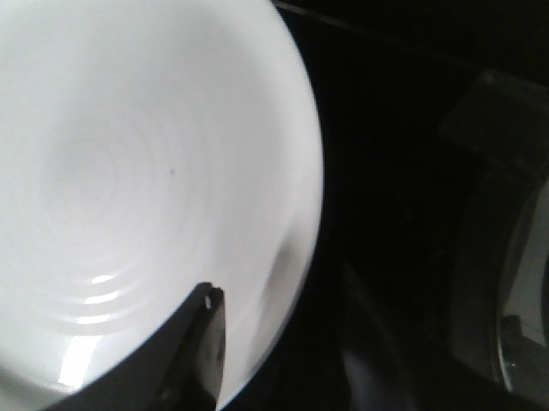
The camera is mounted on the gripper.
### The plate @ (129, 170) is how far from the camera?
Roughly 15.4 centimeters

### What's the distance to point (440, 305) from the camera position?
Roughly 12.8 centimeters

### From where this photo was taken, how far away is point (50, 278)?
Roughly 15.8 centimeters

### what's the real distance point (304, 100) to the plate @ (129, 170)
Roughly 6.9 centimeters

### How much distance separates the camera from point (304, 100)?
Roughly 12.8 centimeters

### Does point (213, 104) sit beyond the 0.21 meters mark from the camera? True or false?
False

